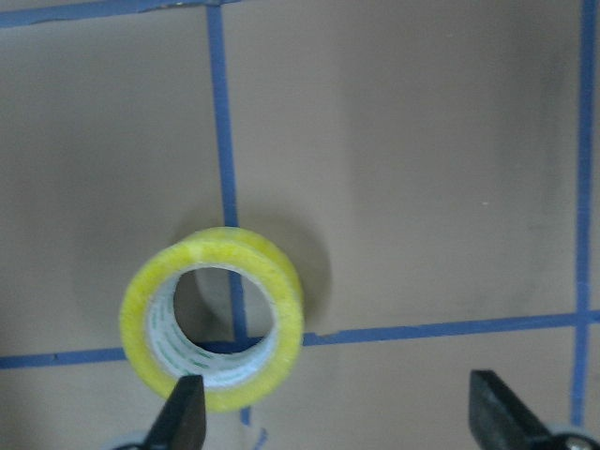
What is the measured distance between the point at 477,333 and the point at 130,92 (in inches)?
11.53

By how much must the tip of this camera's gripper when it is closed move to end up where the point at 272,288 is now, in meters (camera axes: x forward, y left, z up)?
(0.100, 0.029, 0.020)

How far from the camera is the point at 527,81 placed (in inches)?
11.27

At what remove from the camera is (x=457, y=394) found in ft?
1.052

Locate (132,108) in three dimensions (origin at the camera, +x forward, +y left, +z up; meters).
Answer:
(0.291, 0.113, 0.078)

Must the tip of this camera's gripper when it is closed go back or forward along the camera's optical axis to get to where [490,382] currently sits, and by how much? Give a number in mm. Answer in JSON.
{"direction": "back", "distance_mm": 27}

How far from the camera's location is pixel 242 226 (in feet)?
0.997

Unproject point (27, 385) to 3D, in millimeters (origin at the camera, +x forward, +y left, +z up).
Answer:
(323, 204, -120)

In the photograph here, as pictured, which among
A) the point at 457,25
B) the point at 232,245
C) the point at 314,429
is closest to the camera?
the point at 232,245

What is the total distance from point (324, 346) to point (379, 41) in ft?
0.697

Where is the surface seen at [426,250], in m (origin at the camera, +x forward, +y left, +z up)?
(0.305, -0.087, -0.018)

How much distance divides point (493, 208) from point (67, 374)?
1.081ft

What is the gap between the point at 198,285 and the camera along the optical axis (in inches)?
12.24

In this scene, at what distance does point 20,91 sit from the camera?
29.0cm

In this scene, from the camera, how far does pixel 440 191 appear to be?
0.298 m

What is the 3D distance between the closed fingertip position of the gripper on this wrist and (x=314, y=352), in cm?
16.1

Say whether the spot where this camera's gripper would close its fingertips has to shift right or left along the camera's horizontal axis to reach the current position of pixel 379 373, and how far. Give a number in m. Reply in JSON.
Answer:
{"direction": "right", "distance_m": 0.045}

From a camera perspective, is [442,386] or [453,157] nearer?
[453,157]

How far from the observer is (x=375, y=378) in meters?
0.319

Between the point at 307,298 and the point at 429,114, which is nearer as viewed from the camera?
the point at 429,114

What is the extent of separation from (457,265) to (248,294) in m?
0.148

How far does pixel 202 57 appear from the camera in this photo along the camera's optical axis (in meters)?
0.286

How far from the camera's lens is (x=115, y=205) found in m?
0.302

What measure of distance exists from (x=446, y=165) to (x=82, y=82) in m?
0.250

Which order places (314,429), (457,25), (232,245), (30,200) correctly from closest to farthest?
(232,245), (457,25), (30,200), (314,429)

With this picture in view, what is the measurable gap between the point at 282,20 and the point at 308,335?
0.215 m

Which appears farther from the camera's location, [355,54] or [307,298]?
[307,298]
